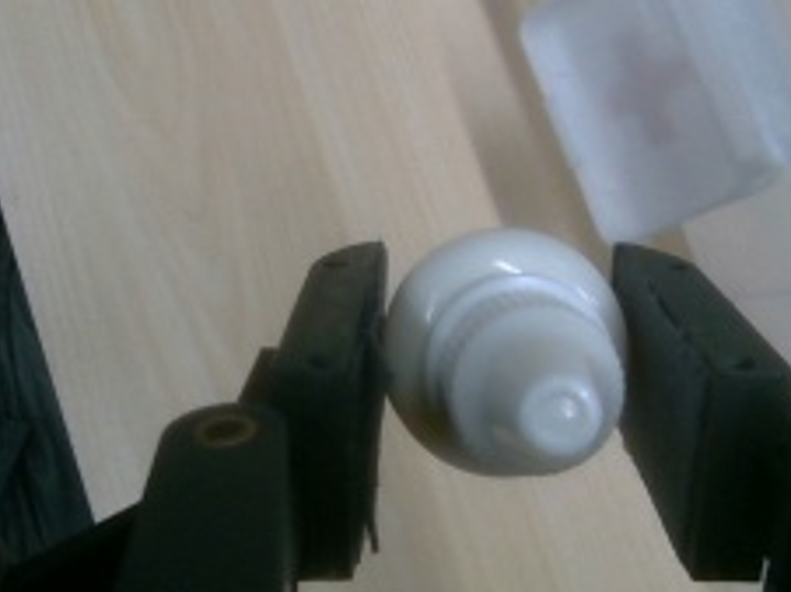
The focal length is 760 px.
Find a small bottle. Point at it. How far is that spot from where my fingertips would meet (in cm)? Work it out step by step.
Where the fingertips would meet: at (485, 310), depth ≈ 11.2 cm
Small bottle: at (505, 334), depth ≈ 8.0 cm
Ahead = object depth - fingertip depth = 8.0 - 11.2 = -3.2 cm
Right of the fingertips ≈ 0.0 cm
Down from the fingertips ≈ 0.0 cm
Straight-line distance = √(ahead² + right² + down²) = √((-3.2)² + 0.0² + 0.0²) = 3.2 cm
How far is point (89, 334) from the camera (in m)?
0.249
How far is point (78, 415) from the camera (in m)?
0.247
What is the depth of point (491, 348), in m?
0.080
